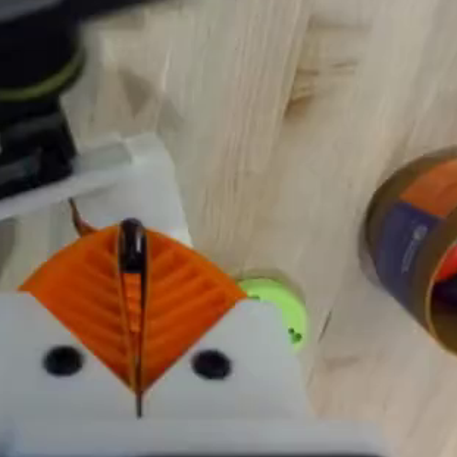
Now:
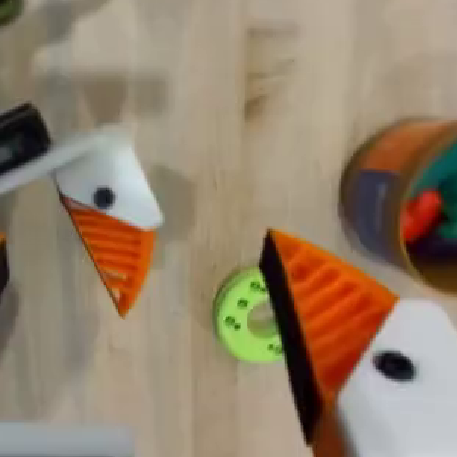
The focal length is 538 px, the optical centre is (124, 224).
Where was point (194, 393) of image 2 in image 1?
hidden
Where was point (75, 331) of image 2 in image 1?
hidden
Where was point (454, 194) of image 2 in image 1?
out of view
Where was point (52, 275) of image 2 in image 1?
[36, 253]
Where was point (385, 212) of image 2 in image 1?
[417, 257]
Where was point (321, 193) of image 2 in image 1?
[345, 213]
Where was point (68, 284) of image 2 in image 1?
hidden
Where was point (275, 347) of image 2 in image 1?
hidden
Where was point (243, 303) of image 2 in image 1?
hidden
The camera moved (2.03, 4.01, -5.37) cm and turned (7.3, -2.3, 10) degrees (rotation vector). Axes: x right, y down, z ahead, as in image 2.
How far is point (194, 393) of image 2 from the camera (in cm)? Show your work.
Same point in image 1: hidden, so can't triangulate
Estimated depth: about 51.0 cm
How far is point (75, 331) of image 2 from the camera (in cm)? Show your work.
Same point in image 1: hidden, so can't triangulate
Estimated depth: about 47.4 cm
